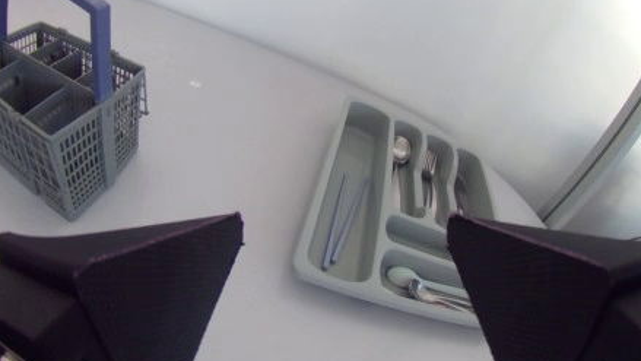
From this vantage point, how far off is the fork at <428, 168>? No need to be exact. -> 57 cm
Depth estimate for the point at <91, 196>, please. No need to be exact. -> 29 cm
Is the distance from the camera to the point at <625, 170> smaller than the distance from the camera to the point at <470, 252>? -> no
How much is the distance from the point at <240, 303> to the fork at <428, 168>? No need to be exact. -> 40 cm
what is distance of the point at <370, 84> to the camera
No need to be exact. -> 76 cm
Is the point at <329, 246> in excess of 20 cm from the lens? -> yes
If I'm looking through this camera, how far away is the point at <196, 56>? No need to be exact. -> 60 cm
